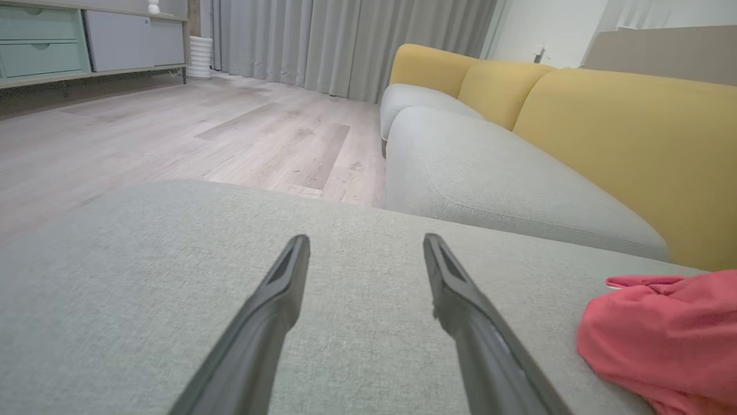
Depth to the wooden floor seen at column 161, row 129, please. 4.8 feet.
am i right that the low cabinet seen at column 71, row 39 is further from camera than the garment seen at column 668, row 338 Yes.
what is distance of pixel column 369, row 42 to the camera 10.8 feet.
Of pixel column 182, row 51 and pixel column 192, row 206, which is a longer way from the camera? Pixel column 182, row 51.
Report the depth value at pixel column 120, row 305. 0.6 feet.
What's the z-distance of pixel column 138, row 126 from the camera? 4.8 feet.
